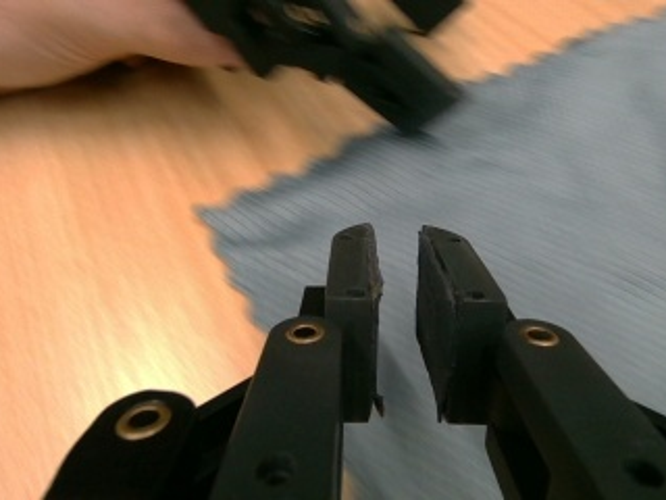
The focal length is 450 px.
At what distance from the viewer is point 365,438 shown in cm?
11.2

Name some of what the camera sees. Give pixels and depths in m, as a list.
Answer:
- cloth (585, 176): 0.151 m

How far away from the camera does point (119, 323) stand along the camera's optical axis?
13.1 cm

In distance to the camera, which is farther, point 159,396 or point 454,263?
point 454,263

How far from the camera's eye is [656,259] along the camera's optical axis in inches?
5.22

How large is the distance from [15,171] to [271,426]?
0.16 m

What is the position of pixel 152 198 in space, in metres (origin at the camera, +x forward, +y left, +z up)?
(0.153, 0.059, 0.017)

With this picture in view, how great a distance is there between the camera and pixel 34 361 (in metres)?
0.13

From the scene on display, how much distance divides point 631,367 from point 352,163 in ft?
0.34

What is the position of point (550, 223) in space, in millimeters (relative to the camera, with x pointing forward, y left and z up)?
(141, -70, 8)

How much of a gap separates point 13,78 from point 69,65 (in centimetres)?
2.0

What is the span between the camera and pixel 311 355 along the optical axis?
0.07 meters

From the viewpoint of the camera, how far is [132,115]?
17.4 centimetres

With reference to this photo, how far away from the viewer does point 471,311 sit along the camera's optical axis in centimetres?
7.1

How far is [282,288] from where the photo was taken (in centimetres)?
13.4

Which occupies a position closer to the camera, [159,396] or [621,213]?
[159,396]

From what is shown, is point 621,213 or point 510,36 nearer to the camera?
point 621,213

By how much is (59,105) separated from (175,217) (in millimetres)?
76
